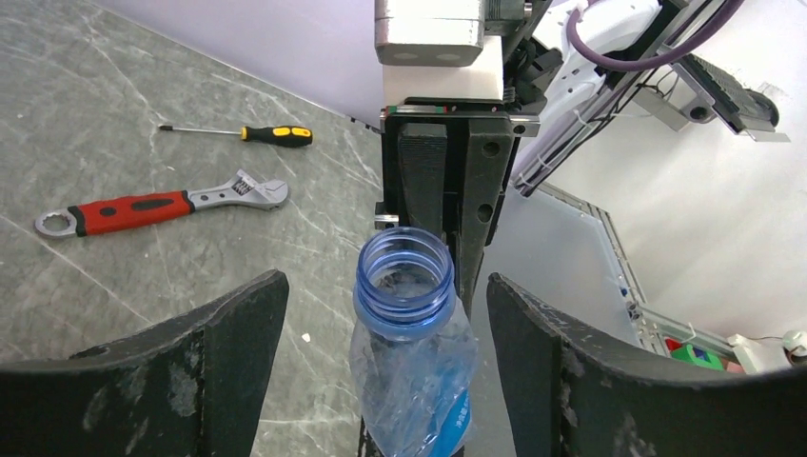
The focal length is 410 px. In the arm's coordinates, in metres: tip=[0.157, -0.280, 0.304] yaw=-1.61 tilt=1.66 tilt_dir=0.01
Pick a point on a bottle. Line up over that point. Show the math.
Bottle: at (413, 313)
Where the gripper would land: (385, 279)
Offset right in the picture ≈ 0.005 m
Offset up in the picture ≈ -0.022 m
Picture right, in the arm's axes = (cos(yaw), sin(yaw)) = (cos(-1.61), sin(-1.61)) = (-0.039, -0.999)
Picture up, in the arm's axes = (-sin(yaw), cos(yaw)) = (0.999, -0.039)
Move = offset right × picture right + offset up × picture up = 0.005 × (-0.039, -0.999) + (-0.022) × (0.999, -0.039) = (-0.022, -0.004) m
Target = tip + move = (0.157, -0.280) + (-0.022, -0.004) = (0.135, -0.284) m
Distance to move = √((-0.022)² + (-0.004)²) = 0.022 m
Already lined up (within 0.02 m)? 0.022 ≥ 0.02, so no
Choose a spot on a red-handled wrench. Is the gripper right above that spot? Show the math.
Red-handled wrench: at (105, 216)
Where the gripper would land: (385, 279)
Offset right in the picture ≈ -0.198 m
Offset up in the picture ≈ 0.204 m
Picture right, in the arm's axes = (cos(yaw), sin(yaw)) = (cos(-1.61), sin(-1.61)) = (-0.039, -0.999)
Picture up, in the arm's axes = (-sin(yaw), cos(yaw)) = (0.999, -0.039)
Move = offset right × picture right + offset up × picture up = -0.198 × (-0.039, -0.999) + 0.204 × (0.999, -0.039) = (0.212, 0.190) m
Target = tip + move = (0.157, -0.280) + (0.212, 0.190) = (0.369, -0.090) m
Distance to move = √(0.212² + 0.190²) = 0.285 m
Lined up (within 0.02 m)? 0.285 ≥ 0.02, so no
